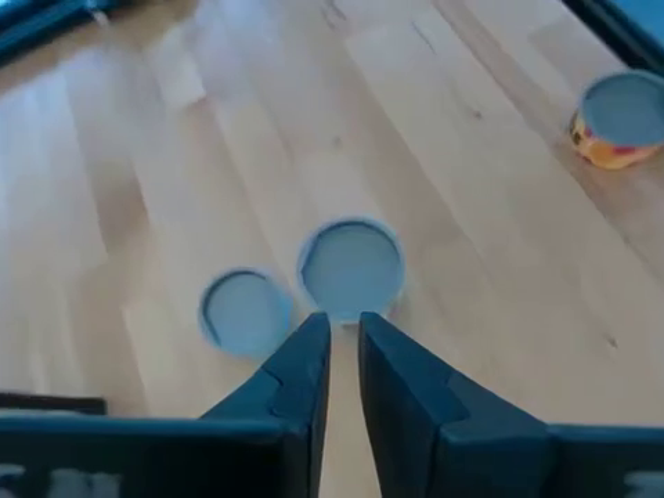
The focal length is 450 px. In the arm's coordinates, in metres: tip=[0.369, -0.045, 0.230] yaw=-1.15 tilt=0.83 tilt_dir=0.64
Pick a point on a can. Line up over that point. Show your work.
Can: at (625, 119)
Going straight down, the gripper lands at: (391, 424)
Offset right in the picture ≈ 0.188 m
Offset up in the picture ≈ 0.199 m
Picture right, in the arm's axes = (cos(yaw), sin(yaw)) = (cos(-1.15), sin(-1.15)) = (0.408, -0.913)
Picture up, in the arm's axes = (-sin(yaw), cos(yaw)) = (0.913, 0.408)
Move = offset right · picture right + offset up · picture up = 0.188 · (0.408, -0.913) + 0.199 · (0.913, 0.408) = (0.258, -0.090) m
Goal = tip + move = (0.369, -0.045) + (0.258, -0.090) = (0.627, -0.135) m
Distance to move = √(0.258² + (-0.090)²) = 0.273 m
Lined up before the move (within 0.02 m)? 0.273 ≥ 0.02, so no
